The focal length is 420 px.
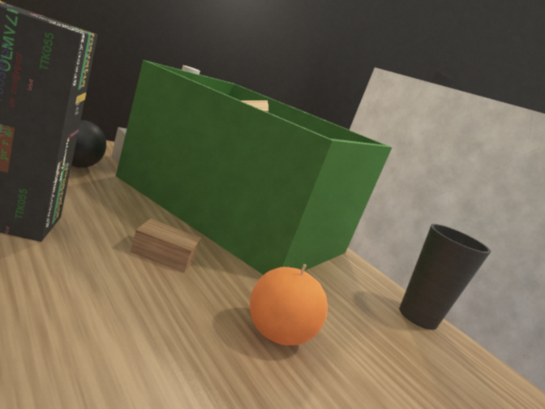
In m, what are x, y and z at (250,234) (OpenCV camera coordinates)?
(-0.026, 0.035, 0.490)

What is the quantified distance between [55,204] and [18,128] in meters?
0.08

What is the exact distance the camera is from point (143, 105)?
56.8 cm

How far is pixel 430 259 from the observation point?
0.48 meters

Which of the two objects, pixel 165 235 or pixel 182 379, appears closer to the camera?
pixel 182 379

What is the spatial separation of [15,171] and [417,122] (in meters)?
0.85

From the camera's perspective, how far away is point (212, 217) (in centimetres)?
51.8

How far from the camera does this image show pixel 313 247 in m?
0.52

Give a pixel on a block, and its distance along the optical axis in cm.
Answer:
(165, 245), 42.2 cm

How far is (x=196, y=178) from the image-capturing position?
0.53 metres

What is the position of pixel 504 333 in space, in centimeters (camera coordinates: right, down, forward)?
(43.6, 24.1, 81.3)

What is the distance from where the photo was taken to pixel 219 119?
1.644ft

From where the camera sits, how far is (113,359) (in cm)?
28.9

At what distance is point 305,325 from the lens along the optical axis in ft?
1.13

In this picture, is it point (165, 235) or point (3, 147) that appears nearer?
point (3, 147)

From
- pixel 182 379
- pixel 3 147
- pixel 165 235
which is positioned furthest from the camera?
pixel 165 235

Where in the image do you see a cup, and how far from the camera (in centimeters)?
[441, 275], 47.6 centimeters

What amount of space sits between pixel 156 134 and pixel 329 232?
0.26 metres

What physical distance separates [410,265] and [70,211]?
74.9 centimetres
